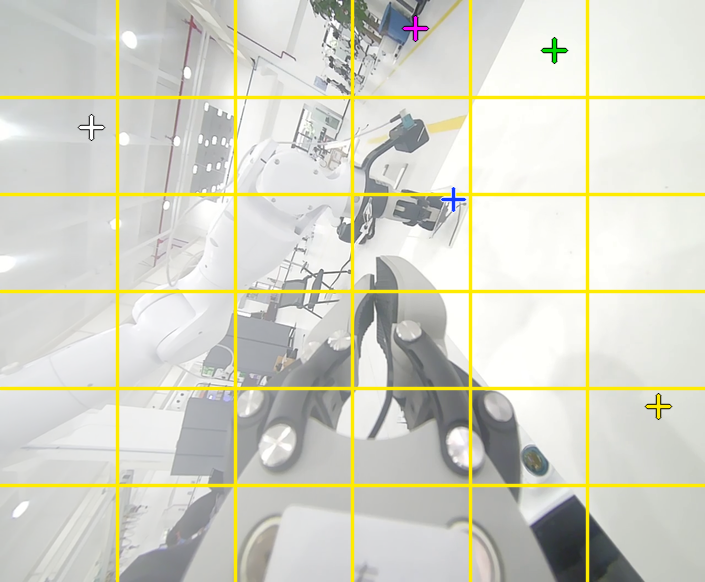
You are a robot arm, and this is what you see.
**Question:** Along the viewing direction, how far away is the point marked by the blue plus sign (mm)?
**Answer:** approximately 444 mm

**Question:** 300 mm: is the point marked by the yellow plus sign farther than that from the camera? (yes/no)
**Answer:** no

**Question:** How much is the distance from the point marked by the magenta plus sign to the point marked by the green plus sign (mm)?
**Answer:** approximately 5338 mm

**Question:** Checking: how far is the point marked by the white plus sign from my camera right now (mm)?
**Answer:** approximately 4383 mm

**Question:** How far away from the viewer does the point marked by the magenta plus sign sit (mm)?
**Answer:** approximately 4097 mm

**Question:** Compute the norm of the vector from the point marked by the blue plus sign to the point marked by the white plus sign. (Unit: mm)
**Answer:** approximately 6975 mm

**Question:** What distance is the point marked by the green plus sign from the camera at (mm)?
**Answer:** approximately 340 mm

